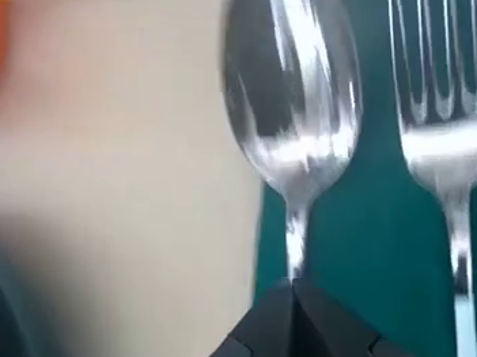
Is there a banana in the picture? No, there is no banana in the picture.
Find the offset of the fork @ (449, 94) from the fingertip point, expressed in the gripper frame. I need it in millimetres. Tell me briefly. Looks like 40mm to the right, 48mm up and 25mm forward.
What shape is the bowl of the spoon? The bowl of the spoon is oval.
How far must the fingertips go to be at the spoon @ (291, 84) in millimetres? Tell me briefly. Around 58mm to the spoon @ (291, 84).
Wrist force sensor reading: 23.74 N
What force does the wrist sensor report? The wrist sensor reports a force of 23.74 N.
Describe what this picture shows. A shiny metal spoon and a fork lie side by side on a dark green surface next to a pale beige area, with dark gripper tips at the bottom edge.
